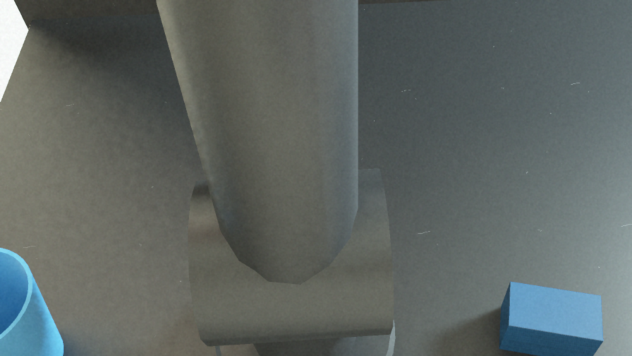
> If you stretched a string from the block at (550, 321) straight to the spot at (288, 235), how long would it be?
26.4 cm.
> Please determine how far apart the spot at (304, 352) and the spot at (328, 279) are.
9.9 cm.
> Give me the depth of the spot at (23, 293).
54.0 cm.
